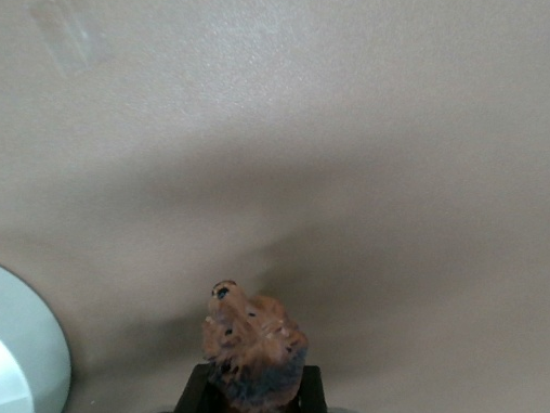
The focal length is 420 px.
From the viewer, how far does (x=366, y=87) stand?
0.181 m

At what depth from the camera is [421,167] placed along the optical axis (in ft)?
0.625

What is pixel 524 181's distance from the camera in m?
0.195

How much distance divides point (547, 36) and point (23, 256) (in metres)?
0.248

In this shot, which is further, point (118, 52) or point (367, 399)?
point (367, 399)

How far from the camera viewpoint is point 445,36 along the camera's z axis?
0.589 ft

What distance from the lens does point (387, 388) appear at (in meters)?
0.213

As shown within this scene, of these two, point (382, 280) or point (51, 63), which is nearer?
point (51, 63)

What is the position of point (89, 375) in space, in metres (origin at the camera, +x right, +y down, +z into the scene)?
(-0.090, 0.082, 0.200)

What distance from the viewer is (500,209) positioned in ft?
0.647

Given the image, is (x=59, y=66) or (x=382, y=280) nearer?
(x=59, y=66)

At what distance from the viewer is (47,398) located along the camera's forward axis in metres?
0.176

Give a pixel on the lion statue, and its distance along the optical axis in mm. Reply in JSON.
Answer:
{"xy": [252, 373], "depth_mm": 144}

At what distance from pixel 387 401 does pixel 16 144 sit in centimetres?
21.4

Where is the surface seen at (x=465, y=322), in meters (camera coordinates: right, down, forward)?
(0.097, 0.059, 0.208)

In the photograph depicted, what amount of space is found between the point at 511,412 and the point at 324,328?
121 millimetres

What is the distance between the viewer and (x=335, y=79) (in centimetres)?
18.0

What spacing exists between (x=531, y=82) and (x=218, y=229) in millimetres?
154
